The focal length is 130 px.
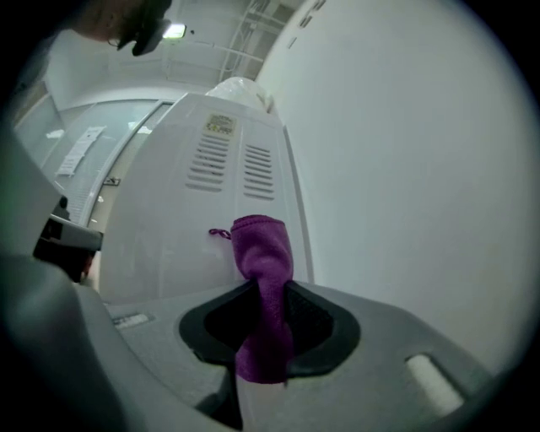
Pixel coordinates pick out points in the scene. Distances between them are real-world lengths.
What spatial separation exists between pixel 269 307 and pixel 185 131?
0.932ft

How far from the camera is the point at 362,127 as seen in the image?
129 mm

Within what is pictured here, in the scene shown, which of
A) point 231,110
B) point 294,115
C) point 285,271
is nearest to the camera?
point 285,271

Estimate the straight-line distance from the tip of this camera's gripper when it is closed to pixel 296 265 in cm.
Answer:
8.5

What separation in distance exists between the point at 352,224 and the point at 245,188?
0.16 meters

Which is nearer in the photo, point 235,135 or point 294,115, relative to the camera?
point 235,135

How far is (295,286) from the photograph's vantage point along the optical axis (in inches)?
3.43

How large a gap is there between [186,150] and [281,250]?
203 mm

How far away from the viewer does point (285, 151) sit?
0.881 feet

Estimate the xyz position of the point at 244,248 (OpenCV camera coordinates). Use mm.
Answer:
(-23, 27, 105)

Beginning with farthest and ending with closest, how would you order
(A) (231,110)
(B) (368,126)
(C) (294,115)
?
(C) (294,115)
(A) (231,110)
(B) (368,126)

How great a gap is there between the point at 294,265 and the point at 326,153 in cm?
18.7

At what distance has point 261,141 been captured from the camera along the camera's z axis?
249 mm

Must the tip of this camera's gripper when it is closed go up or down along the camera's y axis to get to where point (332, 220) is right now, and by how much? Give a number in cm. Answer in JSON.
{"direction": "up", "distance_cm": 4.7}

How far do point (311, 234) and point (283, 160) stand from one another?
0.526 feet

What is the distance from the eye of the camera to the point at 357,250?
13.3 cm

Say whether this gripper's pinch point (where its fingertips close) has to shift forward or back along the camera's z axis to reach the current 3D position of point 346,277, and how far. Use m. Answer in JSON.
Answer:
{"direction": "forward", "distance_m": 0.034}

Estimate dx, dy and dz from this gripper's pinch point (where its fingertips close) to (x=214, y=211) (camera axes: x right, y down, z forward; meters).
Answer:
(-0.066, -0.060, 0.049)

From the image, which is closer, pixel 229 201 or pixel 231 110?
pixel 229 201

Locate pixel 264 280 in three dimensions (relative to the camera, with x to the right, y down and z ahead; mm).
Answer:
(-5, 51, 94)

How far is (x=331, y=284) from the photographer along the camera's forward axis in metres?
0.16

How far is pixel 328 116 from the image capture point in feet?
0.61

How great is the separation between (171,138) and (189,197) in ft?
0.40

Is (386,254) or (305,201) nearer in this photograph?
(386,254)

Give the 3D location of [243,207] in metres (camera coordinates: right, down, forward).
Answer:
(-0.039, -0.012, 0.175)

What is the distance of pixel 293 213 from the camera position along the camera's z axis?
21.0 cm

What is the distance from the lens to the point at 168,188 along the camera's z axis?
0.447 feet
